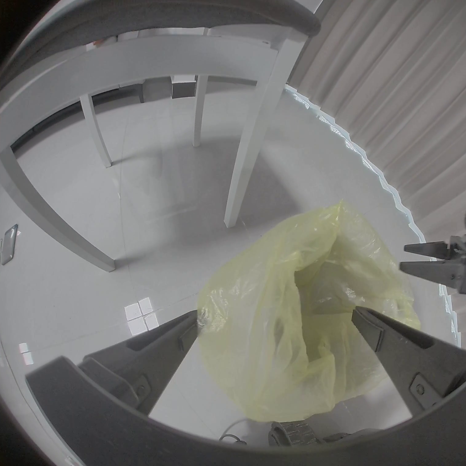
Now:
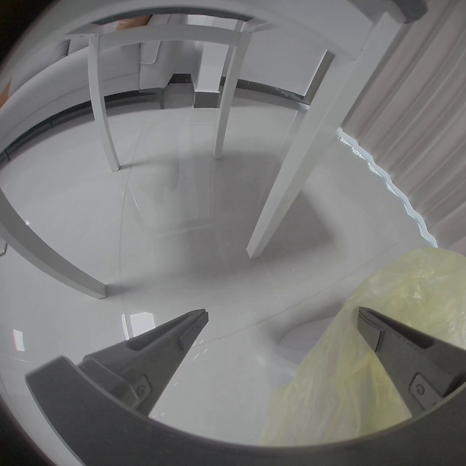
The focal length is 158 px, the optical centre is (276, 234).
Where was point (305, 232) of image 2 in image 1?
[274, 204]
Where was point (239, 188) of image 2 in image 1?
[217, 171]
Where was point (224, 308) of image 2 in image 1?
[209, 267]
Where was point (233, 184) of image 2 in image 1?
[211, 168]
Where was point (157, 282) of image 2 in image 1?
[155, 253]
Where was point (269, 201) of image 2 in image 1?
[233, 181]
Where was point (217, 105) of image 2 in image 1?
[193, 93]
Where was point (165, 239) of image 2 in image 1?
[159, 219]
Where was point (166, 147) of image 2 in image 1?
[150, 141]
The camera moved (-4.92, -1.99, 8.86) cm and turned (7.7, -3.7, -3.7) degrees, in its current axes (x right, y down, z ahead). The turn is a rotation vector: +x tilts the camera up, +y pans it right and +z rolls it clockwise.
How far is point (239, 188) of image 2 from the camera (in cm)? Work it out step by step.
In image 1: (217, 171)
Lens distortion: too large to triangulate
Estimated depth ≈ 45.2 cm
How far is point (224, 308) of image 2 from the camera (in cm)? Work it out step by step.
In image 1: (209, 267)
Lens distortion: too large to triangulate
Estimated depth ≈ 27.6 cm
